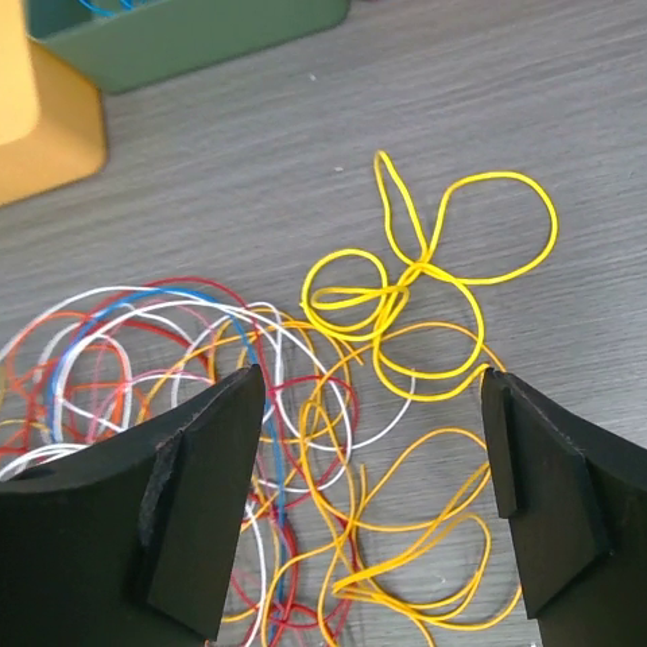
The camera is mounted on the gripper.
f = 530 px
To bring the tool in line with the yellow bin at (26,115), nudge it left.
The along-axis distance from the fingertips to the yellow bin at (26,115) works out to 8.0 inches.
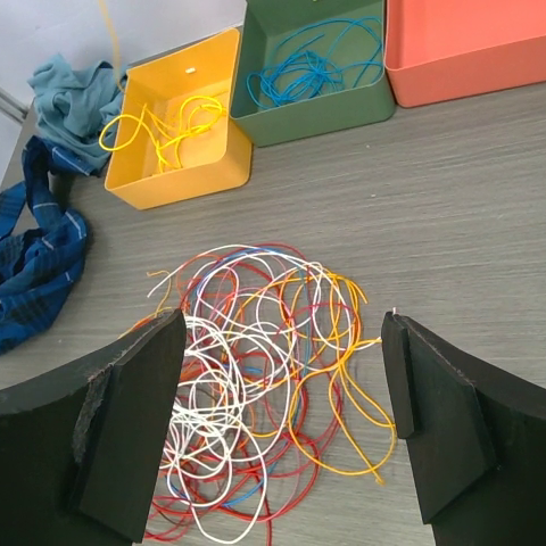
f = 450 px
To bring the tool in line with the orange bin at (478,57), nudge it right.
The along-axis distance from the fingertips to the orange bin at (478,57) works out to 13.1 inches.
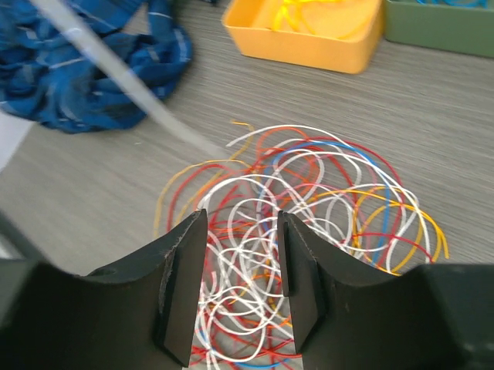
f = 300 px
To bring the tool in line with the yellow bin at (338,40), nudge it right.
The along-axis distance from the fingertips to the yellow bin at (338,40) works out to 9.2 inches.
